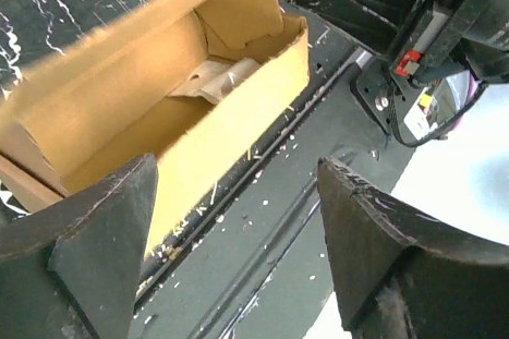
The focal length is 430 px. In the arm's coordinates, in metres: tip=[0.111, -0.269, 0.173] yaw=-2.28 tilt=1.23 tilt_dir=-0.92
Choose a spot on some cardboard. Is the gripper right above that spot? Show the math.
Cardboard: pixel (104, 104)
Where the gripper would land: (109, 199)
Gap right in the picture ≈ -0.014 m
Gap up in the picture ≈ 0.061 m
Picture right, in the arm's axes = (cos(yaw), sin(yaw)) = (cos(-2.28), sin(-2.28)) = (-0.651, -0.759)
Picture up, in the arm's axes = (-sin(yaw), cos(yaw)) = (0.759, -0.651)
Move = gap right · picture right + gap up · picture up = -0.014 · (-0.651, -0.759) + 0.061 · (0.759, -0.651) = (0.055, -0.029) m
Goal = tip + move = (0.111, -0.269) + (0.055, -0.029) = (0.166, -0.298) m
Distance to move = √(0.055² + (-0.029)²) = 0.062 m
Lined up (within 0.02 m)? 0.062 ≥ 0.02, so no
